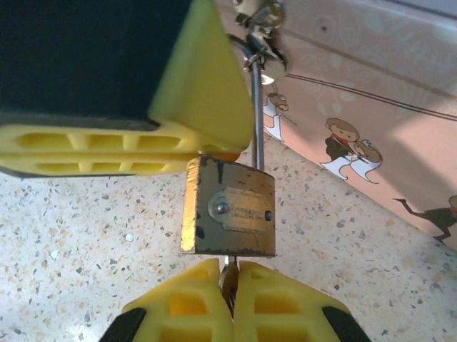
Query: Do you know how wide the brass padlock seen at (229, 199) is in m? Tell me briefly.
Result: Approximately 0.027 m.
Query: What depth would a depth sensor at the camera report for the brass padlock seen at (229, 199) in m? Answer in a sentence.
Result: I'd estimate 0.074 m.
